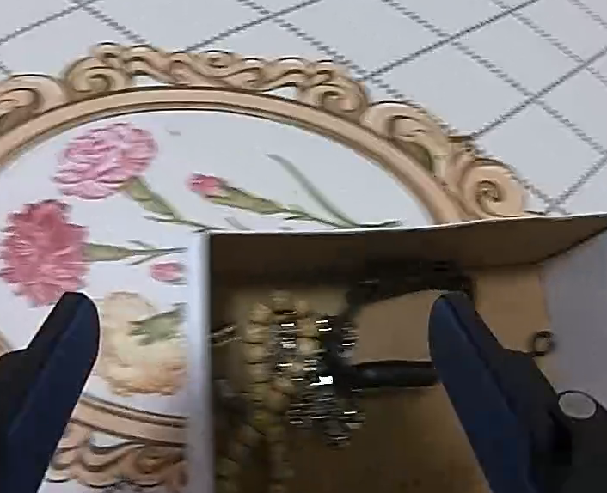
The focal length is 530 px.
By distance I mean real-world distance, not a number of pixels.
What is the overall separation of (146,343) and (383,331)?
10.4 cm

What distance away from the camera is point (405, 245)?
7.51 inches

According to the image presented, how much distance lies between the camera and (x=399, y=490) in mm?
220

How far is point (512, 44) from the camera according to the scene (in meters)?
0.299

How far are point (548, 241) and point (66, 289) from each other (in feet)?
0.694

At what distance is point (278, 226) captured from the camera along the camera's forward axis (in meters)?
0.241

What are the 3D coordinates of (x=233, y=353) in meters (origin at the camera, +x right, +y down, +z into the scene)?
(-0.029, 0.046, 0.221)

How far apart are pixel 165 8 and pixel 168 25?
0.48 inches

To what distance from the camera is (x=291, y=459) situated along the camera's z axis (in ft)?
0.706

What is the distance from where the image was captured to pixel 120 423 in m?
0.206

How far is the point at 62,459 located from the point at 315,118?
0.660ft

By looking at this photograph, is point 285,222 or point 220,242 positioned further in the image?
point 285,222

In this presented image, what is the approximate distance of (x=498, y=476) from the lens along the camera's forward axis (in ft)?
0.278

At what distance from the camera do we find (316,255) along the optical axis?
191 mm

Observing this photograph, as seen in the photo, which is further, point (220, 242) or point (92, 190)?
point (92, 190)

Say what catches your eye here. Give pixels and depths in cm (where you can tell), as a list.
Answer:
- black cord [394, 372]
- beaded bracelet [256, 423]
- small ring [540, 343]
- metallic trinket [316, 380]: 21.5 cm
- open cardboard box [591, 286]: 21.9 cm
- printed oval floral medallion [84, 191]: 22.7 cm

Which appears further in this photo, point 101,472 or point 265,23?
point 265,23

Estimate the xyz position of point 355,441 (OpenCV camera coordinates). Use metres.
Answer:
(0.024, 0.087, 0.222)
